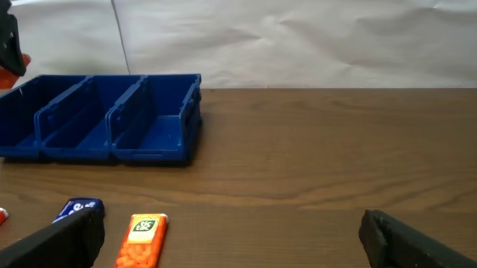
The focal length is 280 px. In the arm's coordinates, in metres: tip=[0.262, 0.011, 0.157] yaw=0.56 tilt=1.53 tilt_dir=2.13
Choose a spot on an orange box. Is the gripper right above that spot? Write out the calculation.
Orange box: pixel (140, 242)
Where the gripper would land: below the image
Gap right in the image ≈ -0.098 m
Gap up in the image ≈ 0.098 m
Image right, in the arm's axes = (cos(yaw), sin(yaw)) = (cos(0.56), sin(0.56)) = (0.847, 0.531)
Image up, in the arm's axes = (-sin(yaw), cos(yaw)) = (-0.531, 0.847)
Move = gap right × image right + gap up × image up = -0.098 × (0.847, 0.531) + 0.098 × (-0.531, 0.847) = (-0.135, 0.031) m
Target = tip + move = (0.262, 0.011) + (-0.135, 0.031) = (0.127, 0.042) m
Length of the move = √((-0.135)² + 0.031²) = 0.139 m
Lined up (within 0.02 m)? 0.139 ≥ 0.02, so no
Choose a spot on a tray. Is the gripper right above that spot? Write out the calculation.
Tray: pixel (92, 120)
Where the gripper would land: below the image
Gap right in the image ≈ -0.254 m
Gap up in the image ≈ 0.334 m
Image right, in the arm's axes = (cos(yaw), sin(yaw)) = (cos(0.56), sin(0.56)) = (0.847, 0.531)
Image up, in the arm's axes = (-sin(yaw), cos(yaw)) = (-0.531, 0.847)
Move = gap right × image right + gap up × image up = -0.254 × (0.847, 0.531) + 0.334 × (-0.531, 0.847) = (-0.392, 0.148) m
Target = tip + move = (0.262, 0.011) + (-0.392, 0.148) = (-0.130, 0.159) m
Length of the move = √((-0.392)² + 0.148²) = 0.419 m
Lined up (within 0.02 m)? 0.419 ≥ 0.02, so no
